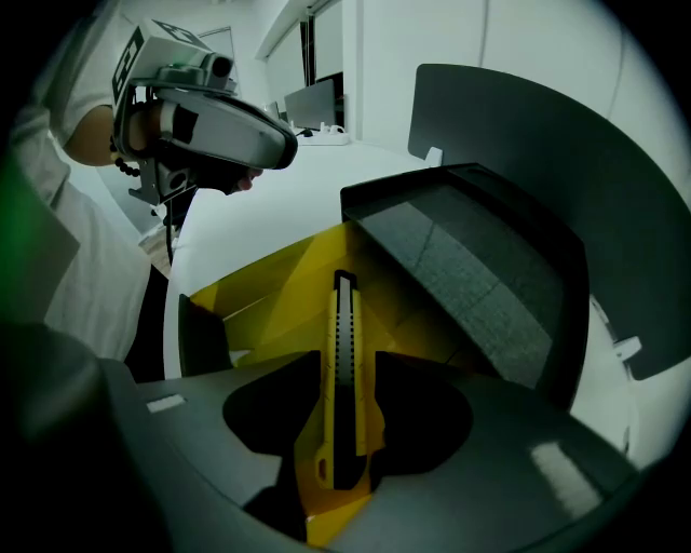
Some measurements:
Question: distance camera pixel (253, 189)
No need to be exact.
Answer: about 30 centimetres

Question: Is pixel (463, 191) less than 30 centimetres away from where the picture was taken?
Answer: yes

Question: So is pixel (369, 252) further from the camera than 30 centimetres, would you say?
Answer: no

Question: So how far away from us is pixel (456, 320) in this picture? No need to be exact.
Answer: about 8 centimetres

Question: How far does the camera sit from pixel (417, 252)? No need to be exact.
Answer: about 11 centimetres

